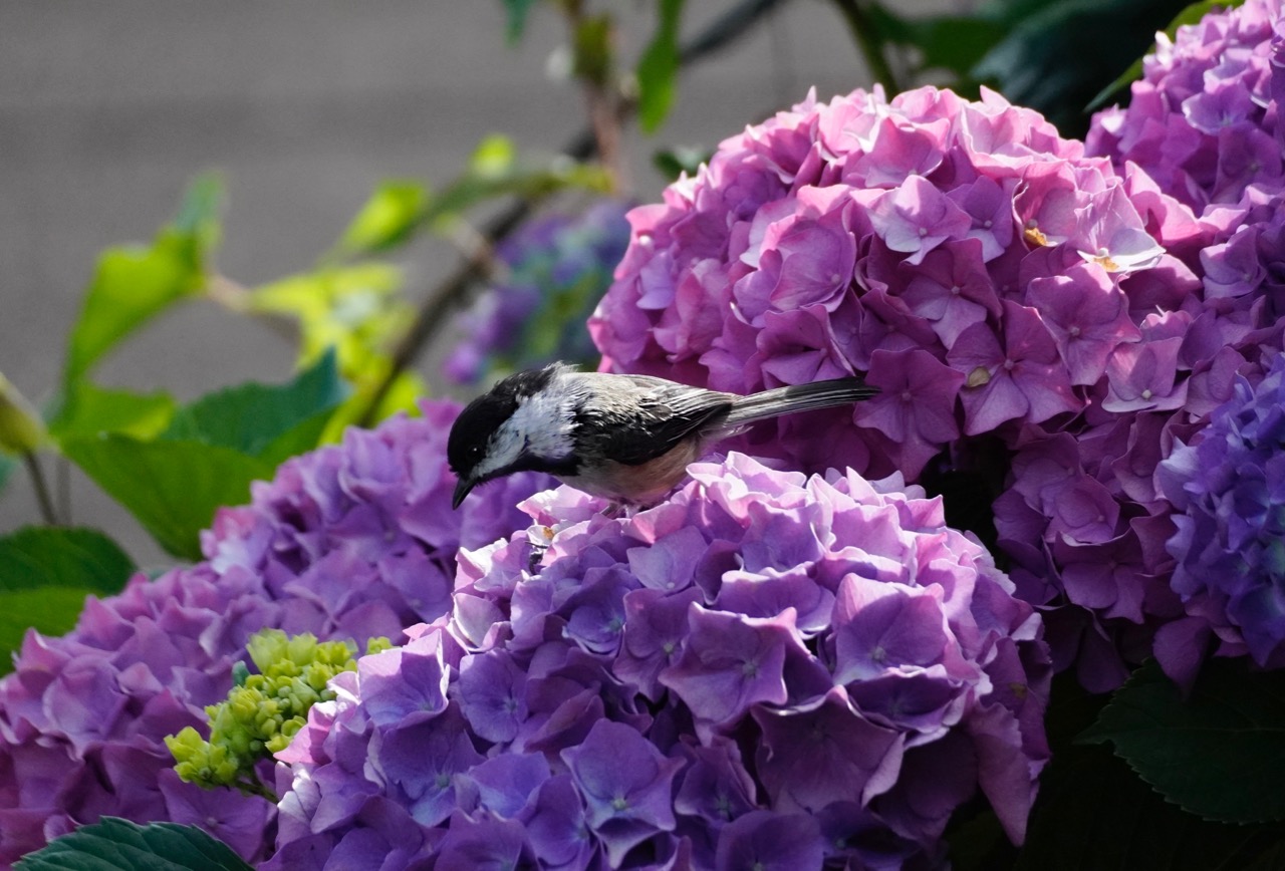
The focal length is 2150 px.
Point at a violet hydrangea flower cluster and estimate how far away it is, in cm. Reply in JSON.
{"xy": [893, 273], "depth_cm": 56.9}
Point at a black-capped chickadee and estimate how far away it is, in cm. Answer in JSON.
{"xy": [611, 429], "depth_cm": 62.6}
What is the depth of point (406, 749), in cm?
51.5
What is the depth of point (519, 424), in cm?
63.4
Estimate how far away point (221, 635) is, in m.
0.61
